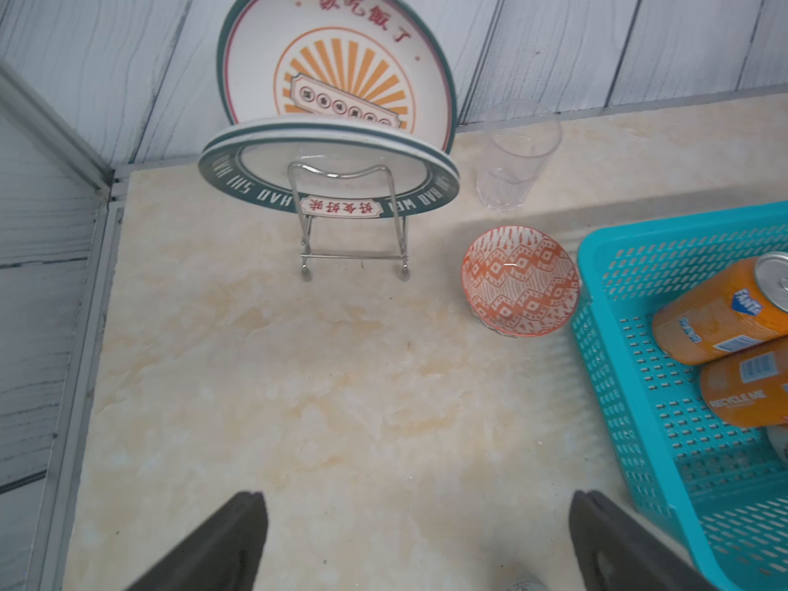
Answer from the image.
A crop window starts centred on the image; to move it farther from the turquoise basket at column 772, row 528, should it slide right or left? Left
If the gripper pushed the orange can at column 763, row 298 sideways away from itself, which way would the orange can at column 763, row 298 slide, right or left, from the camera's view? Right
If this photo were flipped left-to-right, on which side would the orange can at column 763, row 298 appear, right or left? Left
